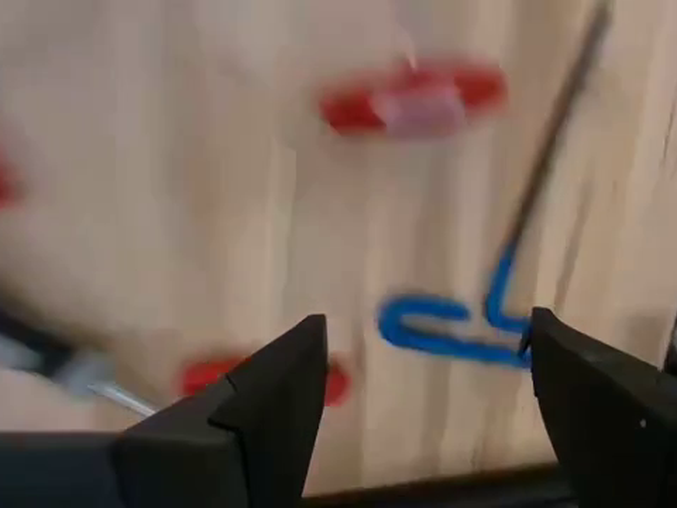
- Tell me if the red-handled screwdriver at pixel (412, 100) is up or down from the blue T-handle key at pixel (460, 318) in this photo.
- up
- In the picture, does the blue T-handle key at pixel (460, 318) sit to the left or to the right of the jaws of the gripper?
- right
